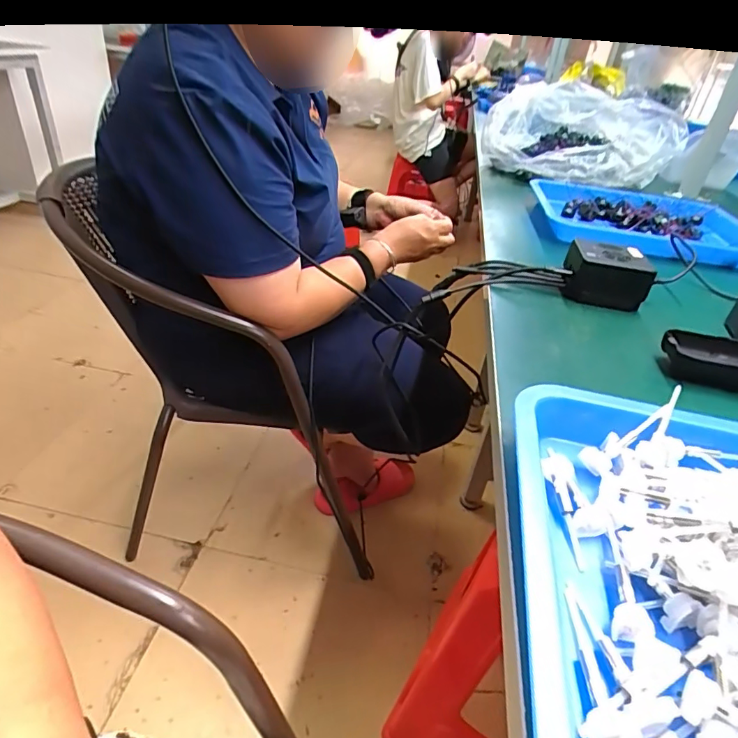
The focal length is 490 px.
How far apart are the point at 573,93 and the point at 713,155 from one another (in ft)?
1.038

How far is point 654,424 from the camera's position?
1.029 feet

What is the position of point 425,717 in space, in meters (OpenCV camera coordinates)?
(0.085, 0.522, 0.728)

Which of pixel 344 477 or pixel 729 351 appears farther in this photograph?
pixel 344 477

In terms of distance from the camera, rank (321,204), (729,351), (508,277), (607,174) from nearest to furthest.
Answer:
(729,351) < (508,277) < (321,204) < (607,174)

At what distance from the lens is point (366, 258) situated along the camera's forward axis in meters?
0.775

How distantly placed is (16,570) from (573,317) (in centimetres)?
50.7

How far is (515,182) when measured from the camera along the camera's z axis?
40.81 inches

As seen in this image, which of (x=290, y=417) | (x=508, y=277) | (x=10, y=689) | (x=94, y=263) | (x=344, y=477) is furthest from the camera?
(x=344, y=477)

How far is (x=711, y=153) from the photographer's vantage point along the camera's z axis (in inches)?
39.75

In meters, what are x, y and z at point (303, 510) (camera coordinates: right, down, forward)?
(-0.159, 0.340, 1.172)

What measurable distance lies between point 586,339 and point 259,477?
999 mm

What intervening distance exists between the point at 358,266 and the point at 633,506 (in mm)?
572

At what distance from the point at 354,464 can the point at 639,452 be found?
2.916ft

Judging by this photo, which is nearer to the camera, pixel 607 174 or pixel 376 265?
pixel 376 265

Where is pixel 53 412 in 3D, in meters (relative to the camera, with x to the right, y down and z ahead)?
(-0.907, 0.125, 1.399)

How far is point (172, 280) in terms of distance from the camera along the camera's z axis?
2.385 feet

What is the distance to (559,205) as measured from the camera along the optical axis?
2.773 ft

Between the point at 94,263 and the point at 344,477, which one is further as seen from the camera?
the point at 344,477

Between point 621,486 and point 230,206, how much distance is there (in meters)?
0.524

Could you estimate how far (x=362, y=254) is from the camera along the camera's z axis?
0.770 meters

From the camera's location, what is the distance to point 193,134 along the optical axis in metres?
0.560

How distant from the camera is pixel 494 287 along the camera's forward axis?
549mm
